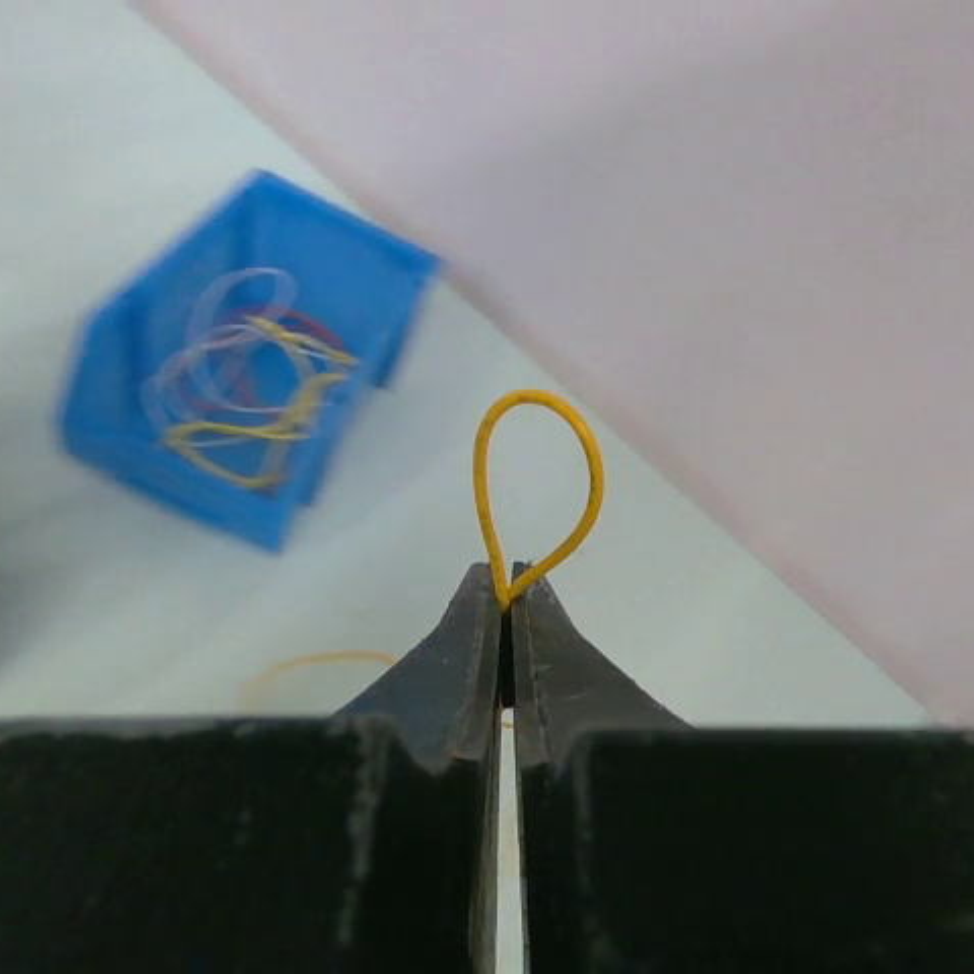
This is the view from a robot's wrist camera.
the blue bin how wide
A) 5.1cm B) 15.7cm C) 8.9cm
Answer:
B
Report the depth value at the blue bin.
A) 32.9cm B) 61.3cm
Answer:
B
